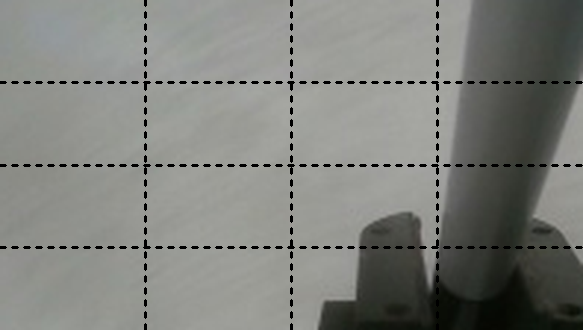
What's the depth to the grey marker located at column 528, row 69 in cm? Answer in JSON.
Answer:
{"result_cm": 5.7}
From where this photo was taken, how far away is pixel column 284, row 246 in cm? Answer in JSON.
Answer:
{"result_cm": 15.3}
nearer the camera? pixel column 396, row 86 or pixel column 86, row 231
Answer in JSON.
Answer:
{"result": "pixel column 396, row 86"}
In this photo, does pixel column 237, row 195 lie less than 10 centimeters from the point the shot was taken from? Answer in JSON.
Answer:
{"result": false}
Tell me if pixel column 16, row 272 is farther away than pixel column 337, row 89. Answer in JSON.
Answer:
{"result": true}
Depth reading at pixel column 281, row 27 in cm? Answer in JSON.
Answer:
{"result_cm": 19.2}
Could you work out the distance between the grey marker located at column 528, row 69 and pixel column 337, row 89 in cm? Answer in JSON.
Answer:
{"result_cm": 11.1}
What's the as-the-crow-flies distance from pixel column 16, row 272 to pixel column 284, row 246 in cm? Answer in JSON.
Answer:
{"result_cm": 9.9}
